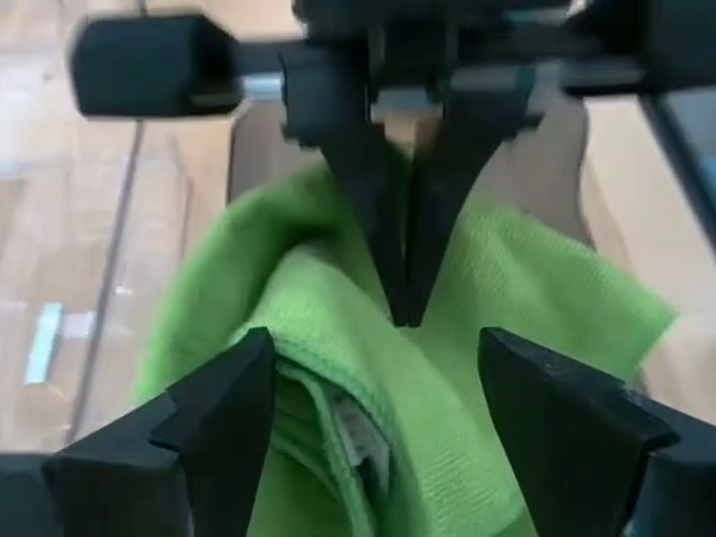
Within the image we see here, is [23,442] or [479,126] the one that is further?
[23,442]

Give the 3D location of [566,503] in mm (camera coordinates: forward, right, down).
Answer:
(75, 32, 36)

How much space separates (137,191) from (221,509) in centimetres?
24.1

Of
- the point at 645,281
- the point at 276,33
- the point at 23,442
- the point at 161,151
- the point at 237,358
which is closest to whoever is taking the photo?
the point at 237,358

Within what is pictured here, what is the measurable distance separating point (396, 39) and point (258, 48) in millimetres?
43

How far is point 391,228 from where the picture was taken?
0.512ft

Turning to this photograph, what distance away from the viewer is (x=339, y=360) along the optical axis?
12.7 centimetres

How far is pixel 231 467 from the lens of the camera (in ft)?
0.247

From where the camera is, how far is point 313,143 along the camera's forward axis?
0.141 metres

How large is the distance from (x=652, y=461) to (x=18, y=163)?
1.113ft

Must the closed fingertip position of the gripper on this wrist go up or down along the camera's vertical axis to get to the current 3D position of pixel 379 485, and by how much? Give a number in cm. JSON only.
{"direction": "down", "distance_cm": 4.5}

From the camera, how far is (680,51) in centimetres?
12.6

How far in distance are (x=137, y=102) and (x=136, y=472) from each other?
0.116 metres

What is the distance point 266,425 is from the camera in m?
0.095

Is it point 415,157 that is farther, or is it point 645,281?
point 645,281

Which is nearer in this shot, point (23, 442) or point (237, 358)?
point (237, 358)

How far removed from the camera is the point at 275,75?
141 mm

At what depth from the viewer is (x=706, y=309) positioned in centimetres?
24.7

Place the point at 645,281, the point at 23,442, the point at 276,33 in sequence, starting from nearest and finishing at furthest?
the point at 23,442 < the point at 645,281 < the point at 276,33

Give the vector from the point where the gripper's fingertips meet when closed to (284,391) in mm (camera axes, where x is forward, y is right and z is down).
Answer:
(22, -24, 13)

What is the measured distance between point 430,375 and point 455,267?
0.131ft

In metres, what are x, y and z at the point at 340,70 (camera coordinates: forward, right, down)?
(0.136, -0.005, -0.056)

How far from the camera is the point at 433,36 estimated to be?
129mm

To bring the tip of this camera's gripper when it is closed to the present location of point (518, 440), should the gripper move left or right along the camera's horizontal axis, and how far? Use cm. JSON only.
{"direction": "right", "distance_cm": 2.5}

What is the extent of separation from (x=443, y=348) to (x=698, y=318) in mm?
152

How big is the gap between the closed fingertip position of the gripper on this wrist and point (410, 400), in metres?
0.050

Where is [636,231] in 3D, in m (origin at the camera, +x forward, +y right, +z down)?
(0.269, 0.150, -0.020)
